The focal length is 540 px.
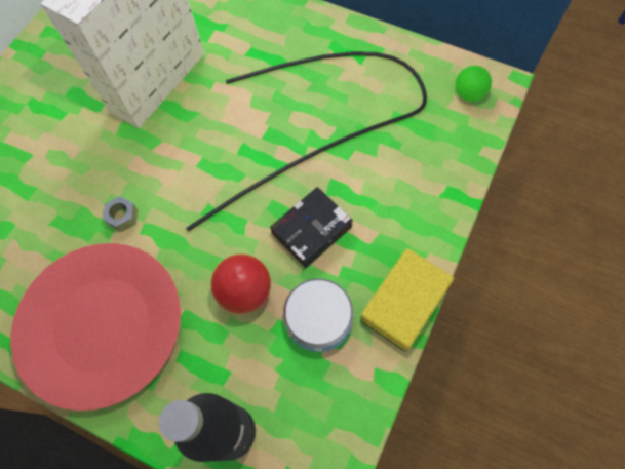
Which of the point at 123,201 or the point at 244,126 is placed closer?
the point at 123,201

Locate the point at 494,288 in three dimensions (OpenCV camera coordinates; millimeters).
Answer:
(527, 158, 1555)

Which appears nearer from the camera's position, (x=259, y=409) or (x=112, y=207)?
(x=259, y=409)

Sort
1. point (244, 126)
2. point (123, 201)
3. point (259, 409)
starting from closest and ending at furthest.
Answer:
point (259, 409) → point (123, 201) → point (244, 126)

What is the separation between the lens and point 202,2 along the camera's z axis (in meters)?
0.878

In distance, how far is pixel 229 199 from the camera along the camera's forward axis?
2.404 ft

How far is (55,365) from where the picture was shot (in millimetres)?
653

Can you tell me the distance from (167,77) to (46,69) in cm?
20.8

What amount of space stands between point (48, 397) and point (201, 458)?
25.6cm

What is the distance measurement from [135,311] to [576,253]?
4.445ft

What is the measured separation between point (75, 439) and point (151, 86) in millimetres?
994

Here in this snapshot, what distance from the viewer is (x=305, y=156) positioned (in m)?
0.755

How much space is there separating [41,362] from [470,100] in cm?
66.4

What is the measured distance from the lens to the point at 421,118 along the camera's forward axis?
0.781 m

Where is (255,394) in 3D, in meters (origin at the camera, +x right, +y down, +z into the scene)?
(-0.068, 0.190, 0.641)

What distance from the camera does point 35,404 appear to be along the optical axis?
147.0 cm

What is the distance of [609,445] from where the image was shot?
138.8 cm

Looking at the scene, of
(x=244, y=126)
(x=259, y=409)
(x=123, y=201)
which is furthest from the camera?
(x=244, y=126)

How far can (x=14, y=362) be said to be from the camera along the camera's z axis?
0.645 m

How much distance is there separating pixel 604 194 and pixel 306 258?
1.352m

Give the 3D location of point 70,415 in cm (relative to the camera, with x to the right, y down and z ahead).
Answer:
(-28.6, 21.3, 63.8)

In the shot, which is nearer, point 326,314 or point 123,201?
point 326,314

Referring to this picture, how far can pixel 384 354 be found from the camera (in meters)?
0.654
